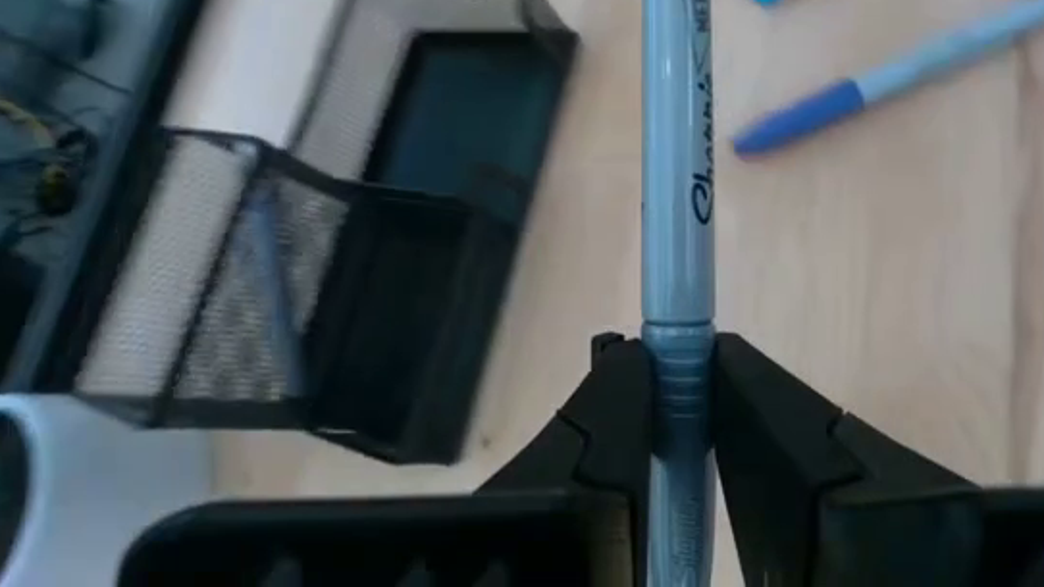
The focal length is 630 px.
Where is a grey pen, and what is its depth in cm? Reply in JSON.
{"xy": [677, 210], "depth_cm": 9.8}
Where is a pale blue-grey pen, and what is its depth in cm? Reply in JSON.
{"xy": [971, 41], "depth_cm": 23.2}
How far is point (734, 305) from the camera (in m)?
0.241
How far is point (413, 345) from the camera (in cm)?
28.1
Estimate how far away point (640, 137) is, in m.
0.279
